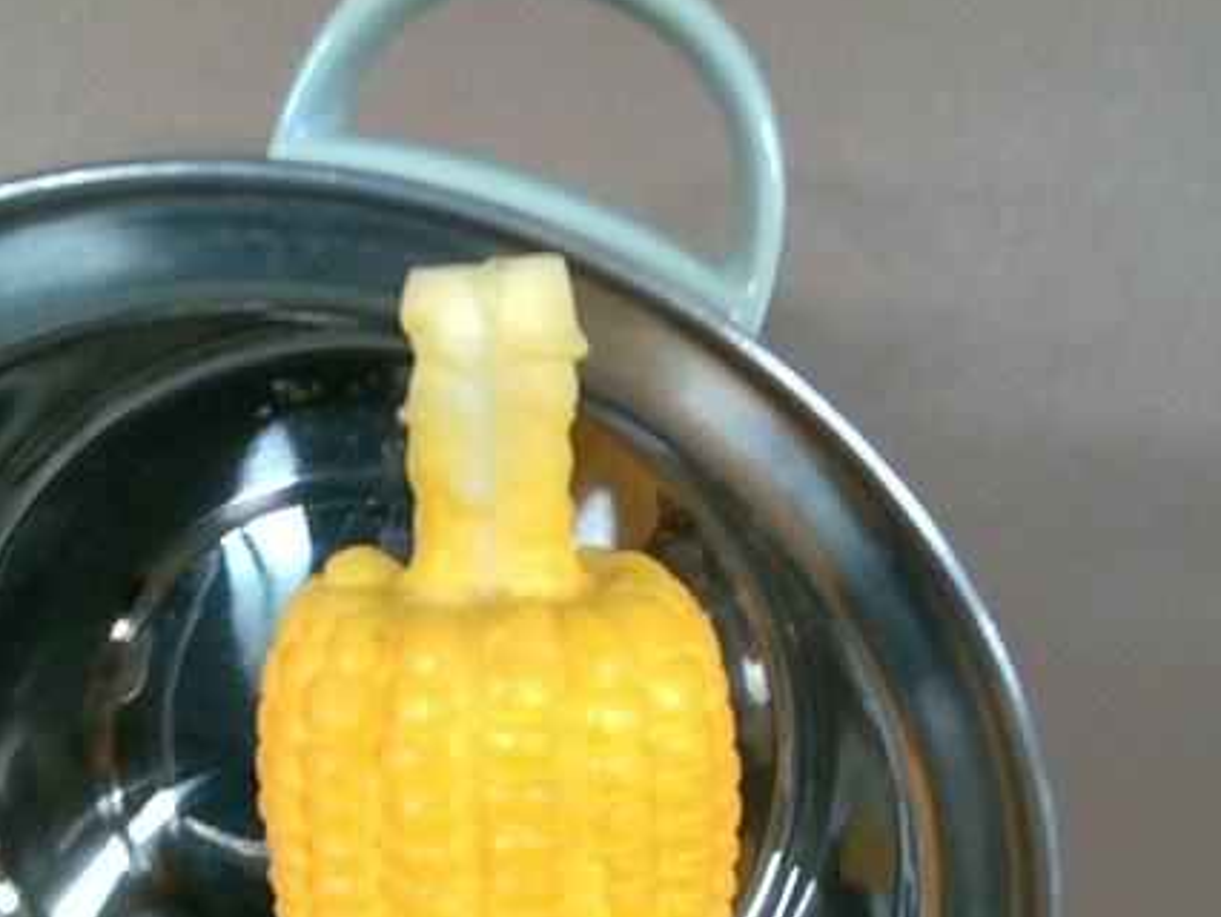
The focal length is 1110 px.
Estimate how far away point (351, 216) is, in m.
0.14
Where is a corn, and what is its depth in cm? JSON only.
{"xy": [503, 769], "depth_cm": 10.4}
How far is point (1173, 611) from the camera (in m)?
0.29
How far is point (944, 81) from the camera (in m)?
0.26
